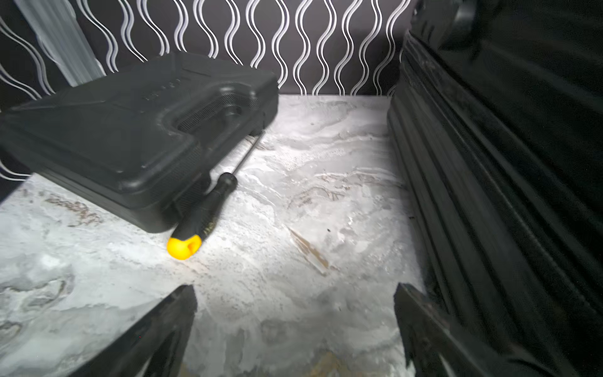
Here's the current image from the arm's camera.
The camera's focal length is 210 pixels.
Query: Approach-axis distance from fingertips to the yellow-tipped screwdriver at pixel 195,226, please.
Result: ~7.6 cm
Query: Approach-axis distance from fingertips to the black case at pixel 128,138, please.
Result: ~10.7 cm
Query: In which direction and by how much should the end effector translate sideways to align with the black case at pixel 128,138?
Result: 13.9 cm left
Query: How far is the yellow-tipped screwdriver at pixel 195,226 displaced sideways from the gripper fingers?
Result: 8.4 cm left
